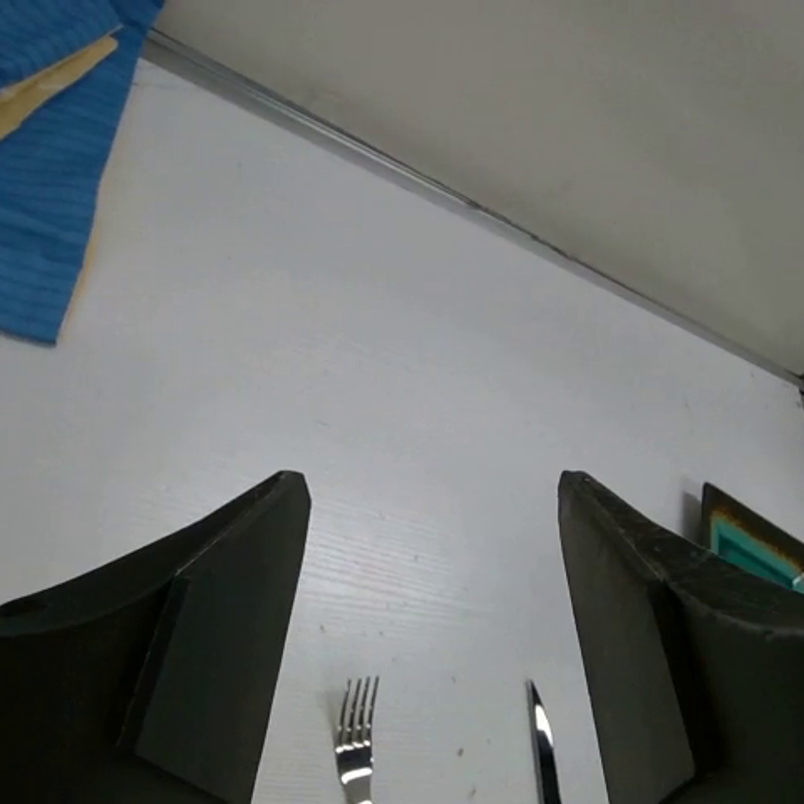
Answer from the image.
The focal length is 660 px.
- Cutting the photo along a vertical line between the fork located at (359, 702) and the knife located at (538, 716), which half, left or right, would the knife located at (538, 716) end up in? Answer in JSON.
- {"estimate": "right"}
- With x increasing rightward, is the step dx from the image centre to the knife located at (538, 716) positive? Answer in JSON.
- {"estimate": "yes"}
